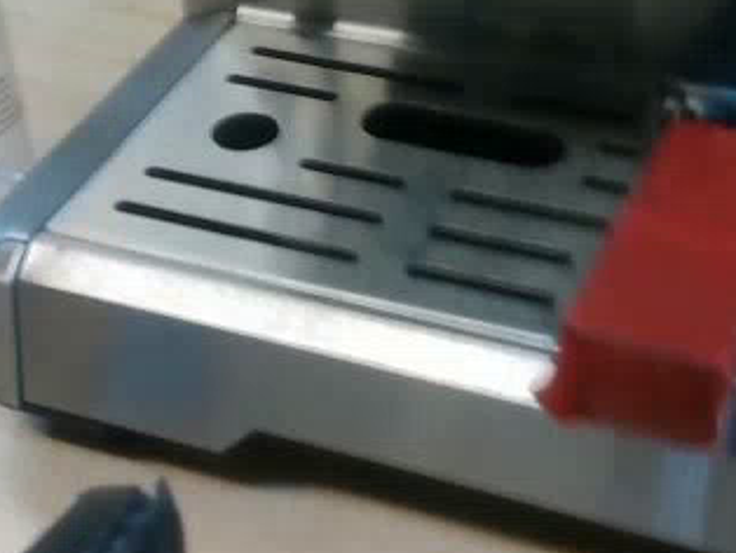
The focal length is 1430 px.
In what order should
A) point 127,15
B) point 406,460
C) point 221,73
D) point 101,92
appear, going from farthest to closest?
point 127,15
point 101,92
point 221,73
point 406,460

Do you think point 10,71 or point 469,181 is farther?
point 10,71

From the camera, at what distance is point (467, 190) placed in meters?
0.362

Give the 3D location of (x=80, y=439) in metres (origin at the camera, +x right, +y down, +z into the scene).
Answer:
(-0.075, 0.043, 0.383)

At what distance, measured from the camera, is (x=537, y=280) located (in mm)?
334

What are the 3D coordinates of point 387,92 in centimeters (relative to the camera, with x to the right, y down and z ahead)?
(0.6, -5.2, 39.9)

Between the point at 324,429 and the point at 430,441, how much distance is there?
2.6 cm

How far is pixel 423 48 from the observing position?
1.362 ft

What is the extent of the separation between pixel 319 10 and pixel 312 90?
0.035 metres

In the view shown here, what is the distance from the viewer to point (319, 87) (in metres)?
0.402

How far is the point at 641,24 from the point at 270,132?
0.345 ft

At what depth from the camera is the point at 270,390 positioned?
33.6cm

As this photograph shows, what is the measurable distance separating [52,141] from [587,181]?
20.9 centimetres

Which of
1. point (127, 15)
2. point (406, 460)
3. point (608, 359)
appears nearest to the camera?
point (608, 359)

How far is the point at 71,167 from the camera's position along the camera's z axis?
1.255 ft

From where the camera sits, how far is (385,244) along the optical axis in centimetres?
34.7

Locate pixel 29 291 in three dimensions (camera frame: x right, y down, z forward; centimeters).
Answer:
(-8.1, 0.4, 35.1)

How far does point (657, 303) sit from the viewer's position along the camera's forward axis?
0.174 metres

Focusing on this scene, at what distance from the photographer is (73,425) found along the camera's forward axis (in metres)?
0.387

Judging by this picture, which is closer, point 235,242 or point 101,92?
point 235,242

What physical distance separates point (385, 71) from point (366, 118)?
0.020 metres

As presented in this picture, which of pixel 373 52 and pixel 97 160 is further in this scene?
pixel 373 52

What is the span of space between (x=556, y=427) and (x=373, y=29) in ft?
0.519
